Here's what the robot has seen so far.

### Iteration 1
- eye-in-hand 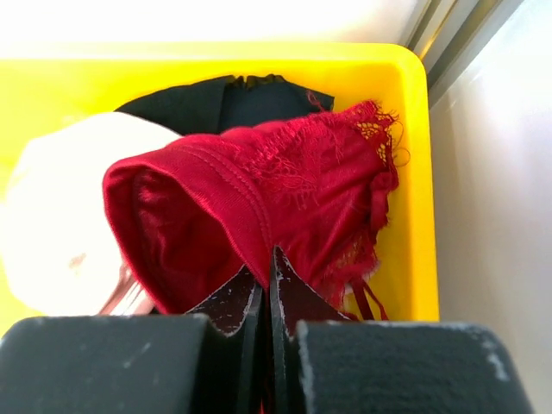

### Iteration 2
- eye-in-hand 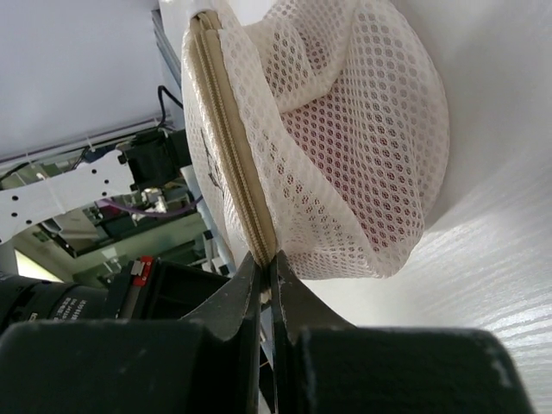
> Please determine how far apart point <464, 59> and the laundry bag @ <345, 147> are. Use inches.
around 2.4 inches
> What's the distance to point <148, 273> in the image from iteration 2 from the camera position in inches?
around 8.6 inches
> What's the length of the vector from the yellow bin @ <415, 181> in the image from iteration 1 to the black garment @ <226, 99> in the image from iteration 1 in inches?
around 4.2 inches
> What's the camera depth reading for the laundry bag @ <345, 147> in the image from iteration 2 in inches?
around 6.5 inches
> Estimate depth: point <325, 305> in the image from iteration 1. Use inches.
around 3.5 inches
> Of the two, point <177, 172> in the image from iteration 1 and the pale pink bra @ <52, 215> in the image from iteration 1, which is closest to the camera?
point <177, 172> in the image from iteration 1
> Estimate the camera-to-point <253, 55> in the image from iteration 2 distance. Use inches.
around 4.4 inches
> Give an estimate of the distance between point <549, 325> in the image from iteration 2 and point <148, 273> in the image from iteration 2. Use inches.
around 8.4 inches
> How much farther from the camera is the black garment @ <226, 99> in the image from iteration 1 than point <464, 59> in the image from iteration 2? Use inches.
2.0 inches
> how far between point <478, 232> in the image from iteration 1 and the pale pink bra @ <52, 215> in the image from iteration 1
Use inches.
around 8.0 inches
